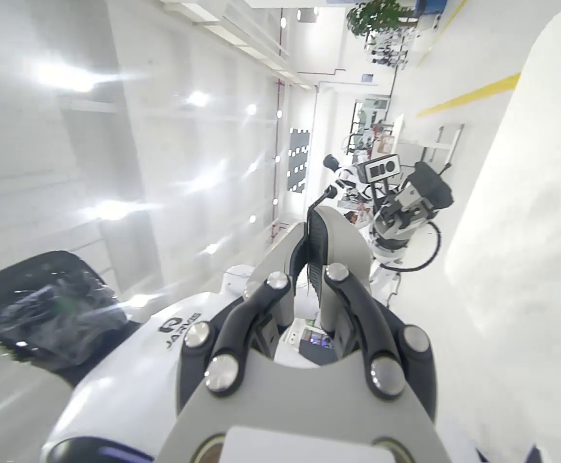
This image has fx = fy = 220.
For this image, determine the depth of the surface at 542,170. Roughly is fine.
roughly 0.3 m
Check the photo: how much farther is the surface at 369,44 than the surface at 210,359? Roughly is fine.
roughly 4.8 m
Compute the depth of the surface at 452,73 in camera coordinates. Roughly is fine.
roughly 2.6 m
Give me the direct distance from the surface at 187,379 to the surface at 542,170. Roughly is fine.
roughly 0.5 m
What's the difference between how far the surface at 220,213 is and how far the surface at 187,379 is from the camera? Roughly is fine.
roughly 5.7 m
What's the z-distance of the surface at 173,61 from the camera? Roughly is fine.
roughly 4.2 m
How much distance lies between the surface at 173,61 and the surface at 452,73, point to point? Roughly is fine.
roughly 4.8 m
